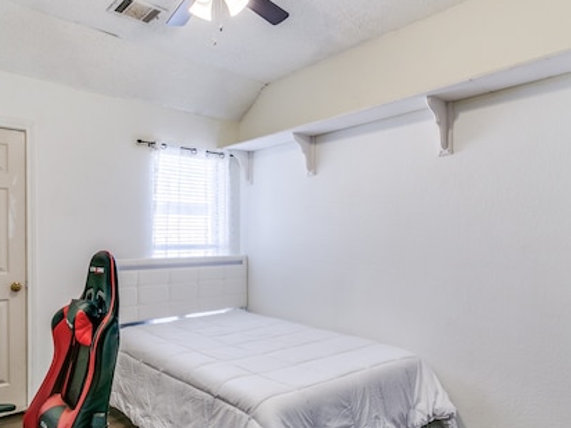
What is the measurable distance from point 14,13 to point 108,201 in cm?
141

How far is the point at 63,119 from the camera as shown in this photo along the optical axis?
3117 millimetres

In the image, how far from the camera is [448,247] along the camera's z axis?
108 inches

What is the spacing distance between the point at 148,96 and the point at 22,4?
1.15 metres

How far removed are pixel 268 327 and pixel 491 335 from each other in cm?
156

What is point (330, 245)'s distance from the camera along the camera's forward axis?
11.2 feet

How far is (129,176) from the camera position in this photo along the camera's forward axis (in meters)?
3.45

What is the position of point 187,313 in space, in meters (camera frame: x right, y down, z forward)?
(-0.90, 0.91, 3.66)

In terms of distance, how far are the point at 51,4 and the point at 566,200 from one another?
125 inches

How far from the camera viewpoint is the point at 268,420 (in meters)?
1.77

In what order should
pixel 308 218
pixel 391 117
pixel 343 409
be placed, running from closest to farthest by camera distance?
pixel 343 409 → pixel 391 117 → pixel 308 218

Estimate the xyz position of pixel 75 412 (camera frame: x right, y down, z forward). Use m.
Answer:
(-0.75, 0.71, 1.37)

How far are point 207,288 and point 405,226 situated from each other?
1.89 meters

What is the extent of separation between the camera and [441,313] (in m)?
2.75

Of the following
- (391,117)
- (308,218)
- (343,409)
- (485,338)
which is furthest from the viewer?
(308,218)

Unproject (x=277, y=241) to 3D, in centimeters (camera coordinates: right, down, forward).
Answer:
(-8, 27, 390)

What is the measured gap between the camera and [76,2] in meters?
2.53

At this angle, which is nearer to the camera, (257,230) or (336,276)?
(336,276)

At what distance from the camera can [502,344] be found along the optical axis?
8.21ft

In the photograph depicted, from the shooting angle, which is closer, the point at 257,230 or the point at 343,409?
the point at 343,409

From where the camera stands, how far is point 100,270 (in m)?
1.63

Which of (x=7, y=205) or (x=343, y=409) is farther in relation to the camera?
(x=7, y=205)

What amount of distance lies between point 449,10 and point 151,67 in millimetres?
2146
